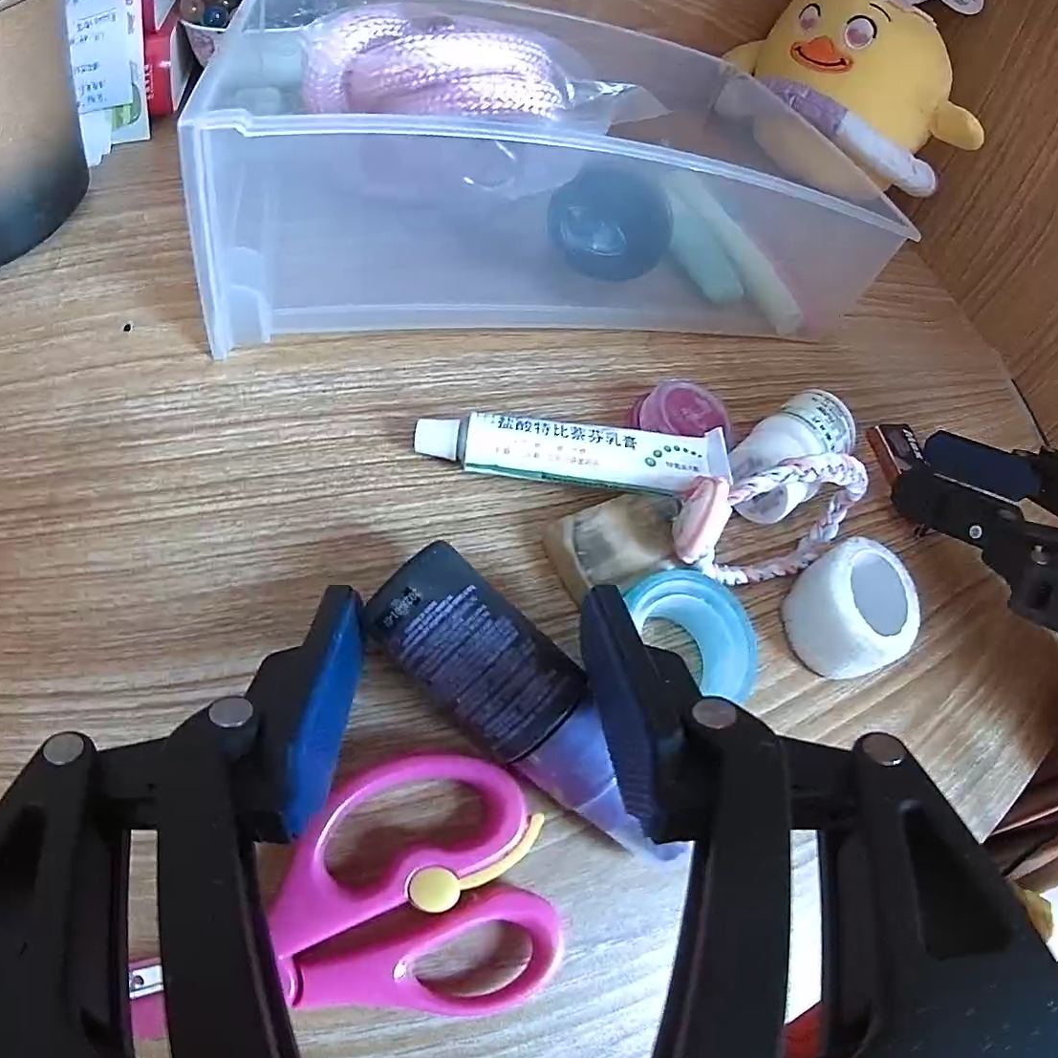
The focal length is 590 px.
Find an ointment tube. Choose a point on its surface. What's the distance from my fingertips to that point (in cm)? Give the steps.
Where the fingertips would meet: at (473, 606), depth ~ 13.1 cm
Ointment tube: at (572, 448), depth ~ 14.7 cm
Ahead = object depth - fingertip depth = 14.7 - 13.1 = 1.6 cm
Right of the fingertips ~ 2.5 cm
Down from the fingertips ~ -3.6 cm
Total distance = sqrt(ahead**2 + right**2 + down**2) = sqrt(1.6**2 + 2.5**2 + (-3.6)**2) = 4.7 cm
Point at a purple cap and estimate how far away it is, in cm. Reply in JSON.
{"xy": [584, 772], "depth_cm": 10.3}
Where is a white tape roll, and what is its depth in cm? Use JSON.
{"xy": [853, 620], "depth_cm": 12.6}
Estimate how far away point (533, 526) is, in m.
0.153
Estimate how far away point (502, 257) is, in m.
0.162
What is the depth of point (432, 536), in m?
0.146
